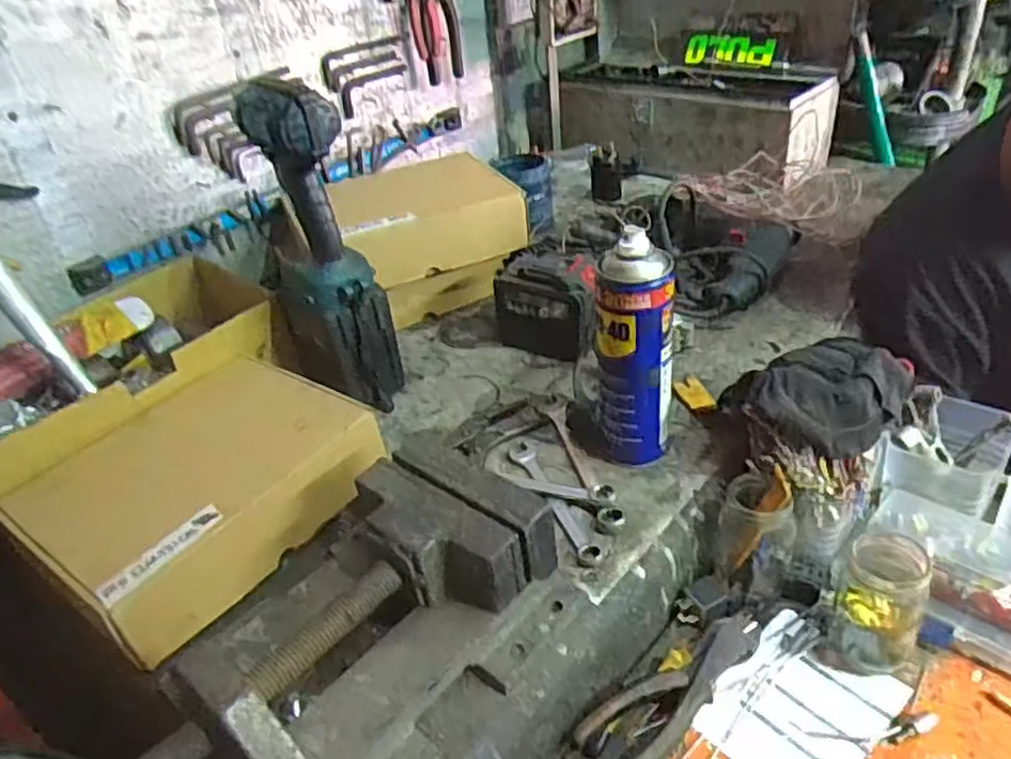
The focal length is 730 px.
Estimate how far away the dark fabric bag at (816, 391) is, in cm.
64.6
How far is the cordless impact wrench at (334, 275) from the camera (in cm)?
74.1
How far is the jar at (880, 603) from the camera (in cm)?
55.7
